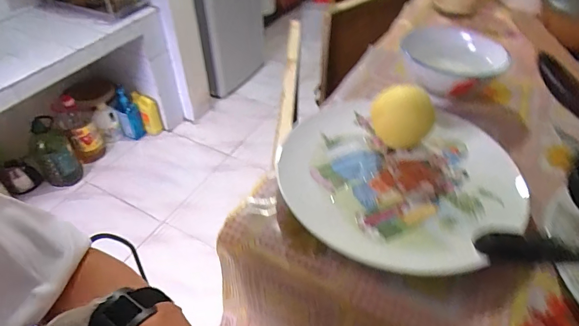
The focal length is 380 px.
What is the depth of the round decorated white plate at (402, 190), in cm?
44.2
